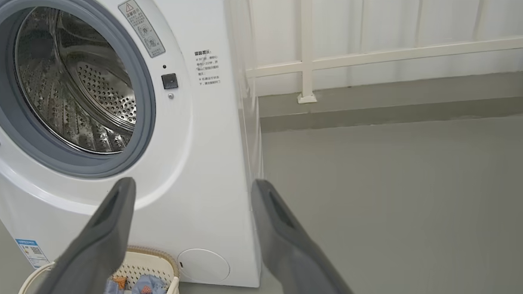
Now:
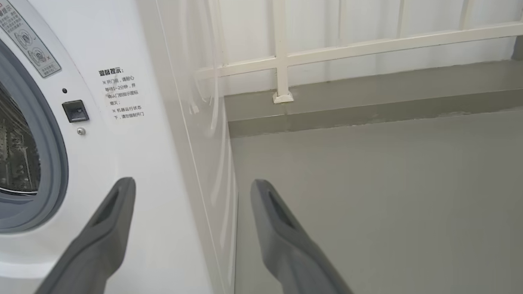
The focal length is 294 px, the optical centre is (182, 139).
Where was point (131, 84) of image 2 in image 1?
[214, 61]
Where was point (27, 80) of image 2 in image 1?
[139, 59]
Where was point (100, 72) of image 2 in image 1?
[195, 53]
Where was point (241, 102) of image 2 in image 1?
[268, 102]
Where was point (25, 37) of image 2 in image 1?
[145, 30]
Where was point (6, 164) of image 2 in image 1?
[78, 136]
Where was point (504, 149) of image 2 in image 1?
[509, 148]
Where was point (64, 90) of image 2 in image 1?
[164, 66]
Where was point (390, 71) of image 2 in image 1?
[409, 78]
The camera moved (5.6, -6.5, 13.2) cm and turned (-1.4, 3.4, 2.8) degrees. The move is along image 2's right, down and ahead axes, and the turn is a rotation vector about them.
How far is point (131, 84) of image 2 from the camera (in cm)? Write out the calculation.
Match in image 1: (214, 61)
Lens distortion: small
Without the rotation = (214, 61) rotated by (1.4, -3.4, -2.8) degrees = (193, 53)
Disparity in x = 193 - 131 = 62 px
Pixels from centre = 193 - 182 = 11 px
Depth = (focal length · move right - pixels from centre · move ahead) / disparity = (294 · 5.6 - 11 · 13.2) / 62 = (1646.4 - 145.2) / 62 = 1501.2 / 62 = 24.2 cm
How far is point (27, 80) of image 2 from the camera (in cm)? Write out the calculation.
Match in image 1: (139, 59)
Lens distortion: small
Without the rotation = (139, 59) rotated by (1.4, -3.4, -2.8) degrees = (117, 53)
Disparity in x = 117 - 27 = 90 px
Pixels from centre = 117 - 182 = -65 px
Depth = (focal length · move right - pixels from centre · move ahead) / disparity = (294 · 5.6 - (-65) · 13.2) / 90 = (1646.4 - (-858)) / 90 = 2504.4 / 90 = 27.8 cm
